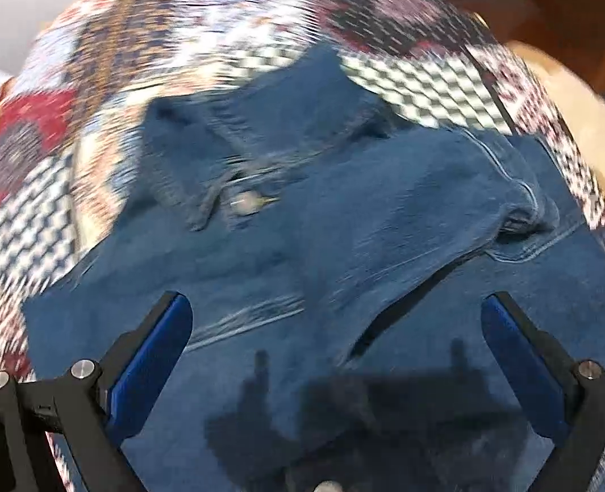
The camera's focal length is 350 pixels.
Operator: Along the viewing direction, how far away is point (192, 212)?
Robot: 243 millimetres
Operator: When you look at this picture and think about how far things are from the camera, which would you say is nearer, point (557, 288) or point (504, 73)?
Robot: point (557, 288)
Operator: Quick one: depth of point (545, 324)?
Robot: 186 millimetres
